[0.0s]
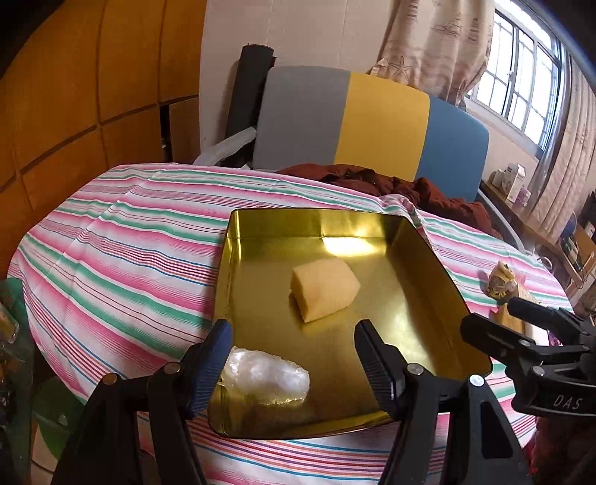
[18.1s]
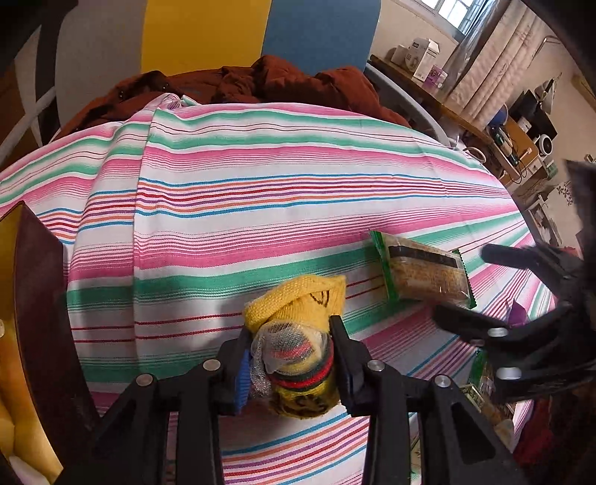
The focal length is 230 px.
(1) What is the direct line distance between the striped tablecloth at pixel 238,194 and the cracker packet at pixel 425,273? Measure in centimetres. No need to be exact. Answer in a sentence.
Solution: The distance is about 15 cm.
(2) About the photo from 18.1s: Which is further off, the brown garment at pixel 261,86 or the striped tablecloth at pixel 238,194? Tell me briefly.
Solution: The brown garment.
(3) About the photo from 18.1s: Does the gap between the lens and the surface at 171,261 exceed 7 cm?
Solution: yes
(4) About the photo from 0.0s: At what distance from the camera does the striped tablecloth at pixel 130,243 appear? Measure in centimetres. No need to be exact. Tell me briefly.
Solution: Approximately 31 cm.
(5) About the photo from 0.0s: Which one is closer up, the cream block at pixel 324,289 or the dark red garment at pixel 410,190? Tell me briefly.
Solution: Going with the cream block.
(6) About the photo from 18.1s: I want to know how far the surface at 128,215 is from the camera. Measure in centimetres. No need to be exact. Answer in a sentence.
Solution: The surface at 128,215 sits about 13 cm away.
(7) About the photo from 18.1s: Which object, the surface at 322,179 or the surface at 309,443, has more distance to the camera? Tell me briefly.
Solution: The surface at 322,179, I'd say.
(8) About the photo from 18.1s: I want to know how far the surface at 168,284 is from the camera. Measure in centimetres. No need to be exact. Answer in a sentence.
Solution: It's roughly 12 cm from the lens.
